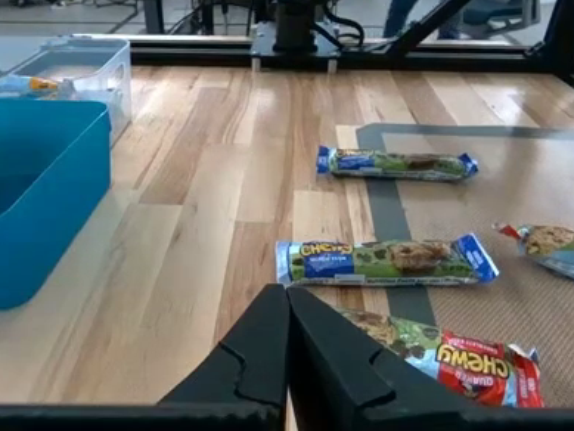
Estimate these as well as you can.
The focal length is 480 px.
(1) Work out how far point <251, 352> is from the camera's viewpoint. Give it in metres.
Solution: approximately 0.070 metres
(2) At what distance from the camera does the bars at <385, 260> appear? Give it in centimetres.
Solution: approximately 30.9 centimetres
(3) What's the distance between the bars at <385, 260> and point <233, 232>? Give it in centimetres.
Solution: approximately 11.7 centimetres
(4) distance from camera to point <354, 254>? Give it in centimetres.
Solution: approximately 31.1 centimetres
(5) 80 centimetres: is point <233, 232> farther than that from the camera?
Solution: no
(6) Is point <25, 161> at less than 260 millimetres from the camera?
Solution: no
